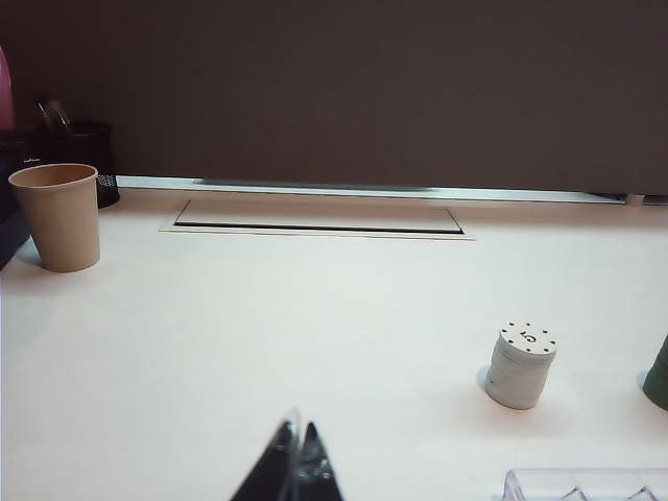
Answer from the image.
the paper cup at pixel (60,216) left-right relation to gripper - Left.
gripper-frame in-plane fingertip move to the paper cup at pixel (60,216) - Left: 261 mm / down: 110 mm.
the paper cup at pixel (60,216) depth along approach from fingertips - 343 mm.
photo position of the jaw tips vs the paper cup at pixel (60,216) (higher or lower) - Lower.
